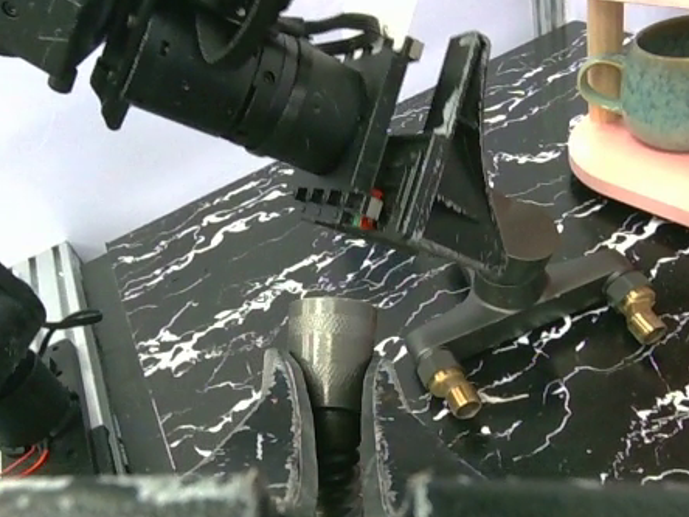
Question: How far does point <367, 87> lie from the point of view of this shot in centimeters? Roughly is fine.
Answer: about 29 centimeters

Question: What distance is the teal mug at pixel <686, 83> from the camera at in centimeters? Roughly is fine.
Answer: about 47 centimeters

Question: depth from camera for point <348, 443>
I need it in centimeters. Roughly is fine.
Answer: about 13 centimeters

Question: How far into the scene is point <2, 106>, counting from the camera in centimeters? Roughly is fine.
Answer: about 65 centimeters

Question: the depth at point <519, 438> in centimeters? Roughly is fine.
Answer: about 38 centimeters

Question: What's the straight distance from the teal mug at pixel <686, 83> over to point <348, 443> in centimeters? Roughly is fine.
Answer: about 46 centimeters

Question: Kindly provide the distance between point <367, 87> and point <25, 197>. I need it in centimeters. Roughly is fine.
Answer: about 55 centimeters

